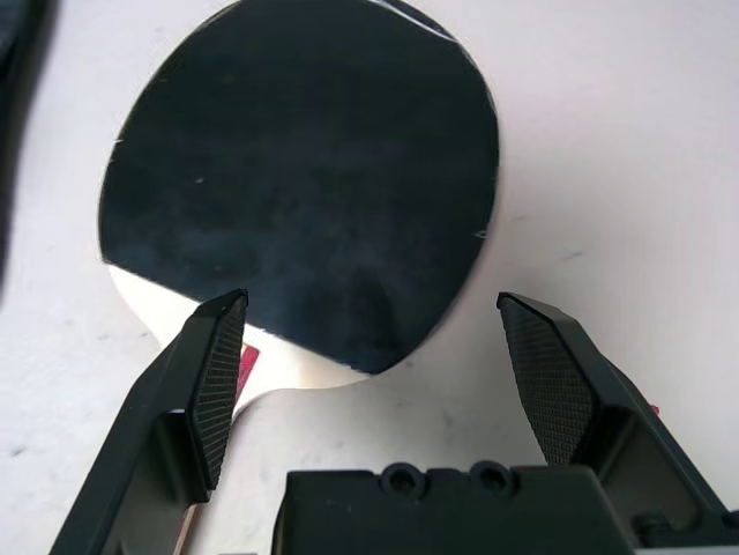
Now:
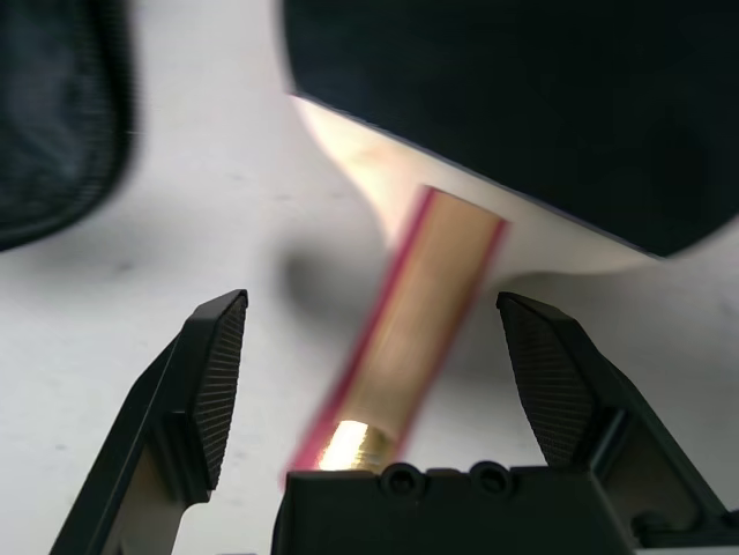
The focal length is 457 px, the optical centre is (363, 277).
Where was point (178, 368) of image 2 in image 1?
on the gripper
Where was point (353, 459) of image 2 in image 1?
hidden
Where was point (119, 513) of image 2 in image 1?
on the gripper
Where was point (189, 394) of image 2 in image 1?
on the gripper
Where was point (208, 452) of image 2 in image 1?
on the gripper
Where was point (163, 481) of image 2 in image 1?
on the gripper
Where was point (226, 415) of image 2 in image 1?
on the gripper
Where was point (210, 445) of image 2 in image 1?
on the gripper
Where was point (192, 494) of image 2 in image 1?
on the gripper
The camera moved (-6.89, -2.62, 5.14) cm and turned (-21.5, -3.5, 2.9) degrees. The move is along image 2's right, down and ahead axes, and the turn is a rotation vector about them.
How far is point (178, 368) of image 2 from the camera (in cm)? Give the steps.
Same point in image 1: it moves with the camera, so can't triangulate
Depth by eye ≈ 8.8 cm
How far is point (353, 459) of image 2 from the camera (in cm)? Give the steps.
Same point in image 1: hidden, so can't triangulate
Depth by eye ≈ 14.4 cm
